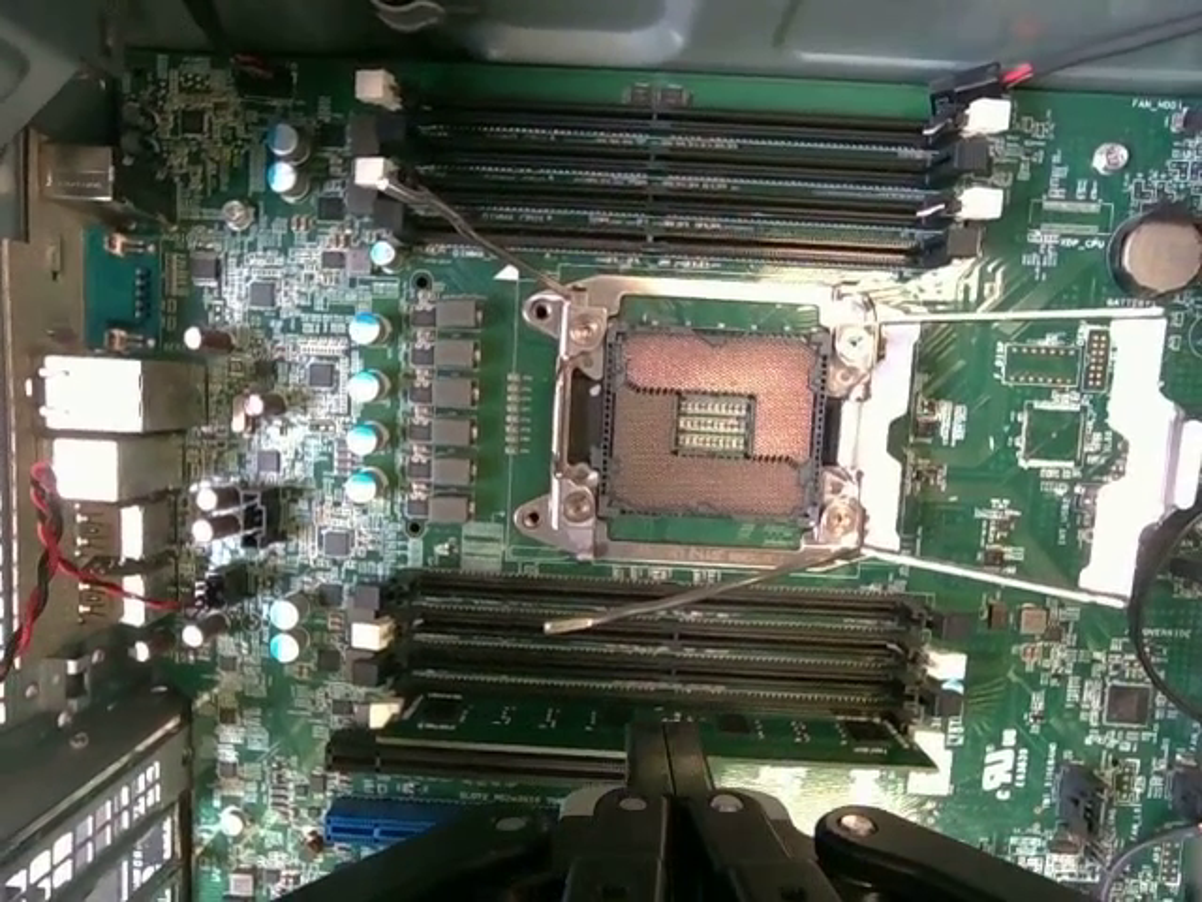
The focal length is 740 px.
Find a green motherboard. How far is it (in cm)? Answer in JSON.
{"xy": [1052, 470], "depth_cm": 20.1}
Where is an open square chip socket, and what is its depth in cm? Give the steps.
Location: (710, 423)
Edge pixels: (552, 416), (888, 430)
Span in the image = sqrt((888 - 552)**2 + (430 - 416)**2) = 336 px
Real span ~ 8.7 cm
Depth = focal length * real span / span in the image = 740 * 8.7 / 336 = 19.2 cm
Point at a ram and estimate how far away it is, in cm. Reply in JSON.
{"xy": [808, 726], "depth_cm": 19.7}
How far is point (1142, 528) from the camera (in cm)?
15.0
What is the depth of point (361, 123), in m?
0.191
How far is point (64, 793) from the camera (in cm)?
16.6
